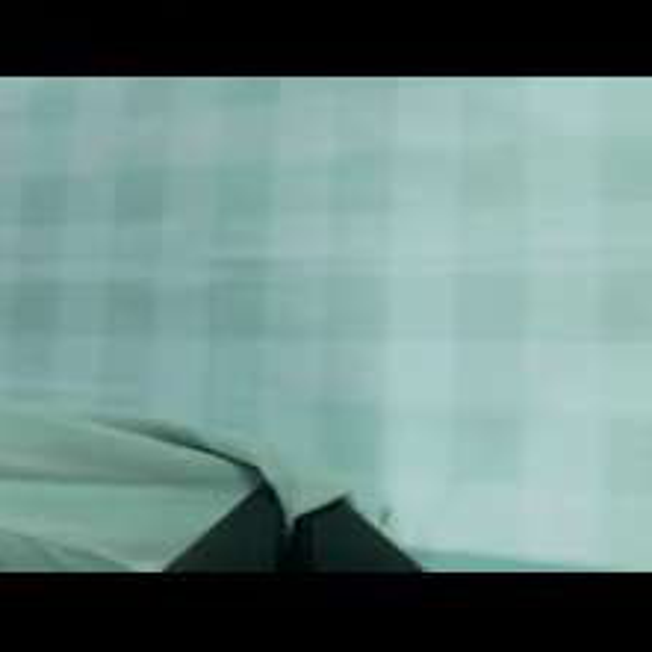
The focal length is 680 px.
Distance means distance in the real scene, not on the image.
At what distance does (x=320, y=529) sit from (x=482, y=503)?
0.251 metres

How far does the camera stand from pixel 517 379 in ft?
1.293

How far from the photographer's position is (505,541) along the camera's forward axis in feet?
1.218

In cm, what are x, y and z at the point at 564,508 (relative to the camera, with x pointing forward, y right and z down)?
(36.8, 12.8, 9.9)

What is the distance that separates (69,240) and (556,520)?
0.370 m

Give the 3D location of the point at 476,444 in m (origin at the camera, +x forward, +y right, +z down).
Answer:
(0.390, 0.086, 0.068)

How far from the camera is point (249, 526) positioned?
14.9 cm

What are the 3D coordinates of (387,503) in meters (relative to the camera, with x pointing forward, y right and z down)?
(0.395, 0.036, 0.104)

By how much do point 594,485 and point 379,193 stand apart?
0.213 meters

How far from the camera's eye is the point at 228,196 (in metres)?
0.461

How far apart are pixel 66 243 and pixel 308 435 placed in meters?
0.229

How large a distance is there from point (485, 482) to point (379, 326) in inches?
4.39

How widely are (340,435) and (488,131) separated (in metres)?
0.206

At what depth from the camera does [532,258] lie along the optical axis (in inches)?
15.90

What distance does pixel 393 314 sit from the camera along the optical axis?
420 millimetres

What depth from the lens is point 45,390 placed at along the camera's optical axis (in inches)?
18.63

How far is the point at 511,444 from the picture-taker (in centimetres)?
38.4

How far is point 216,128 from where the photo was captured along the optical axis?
471mm
